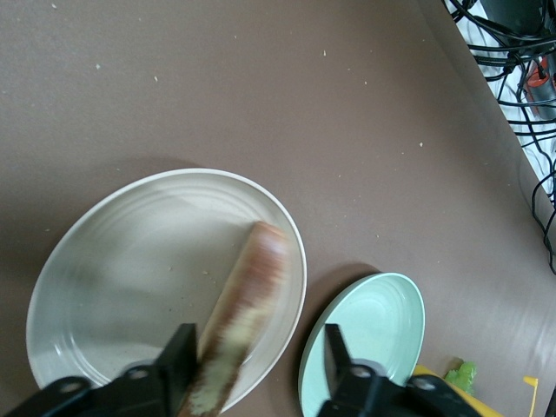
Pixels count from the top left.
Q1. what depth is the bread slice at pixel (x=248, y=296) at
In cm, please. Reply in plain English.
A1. Seen from the camera, the bread slice at pixel (x=248, y=296) lies at a depth of 17.5 cm.

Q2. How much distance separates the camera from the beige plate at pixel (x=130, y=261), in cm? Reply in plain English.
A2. Seen from the camera, the beige plate at pixel (x=130, y=261) lies at a depth of 22.9 cm.

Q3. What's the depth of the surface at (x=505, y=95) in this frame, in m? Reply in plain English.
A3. Relative to the camera, the surface at (x=505, y=95) sits at a depth of 0.512 m.

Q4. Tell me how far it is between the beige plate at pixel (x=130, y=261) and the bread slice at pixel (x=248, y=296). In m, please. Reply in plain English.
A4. The beige plate at pixel (x=130, y=261) and the bread slice at pixel (x=248, y=296) sit about 0.102 m from each other.

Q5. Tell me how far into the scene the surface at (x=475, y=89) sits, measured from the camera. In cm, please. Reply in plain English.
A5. Along the camera's viewing axis, the surface at (x=475, y=89) is 45.8 cm out.

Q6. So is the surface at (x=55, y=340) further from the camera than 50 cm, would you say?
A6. no

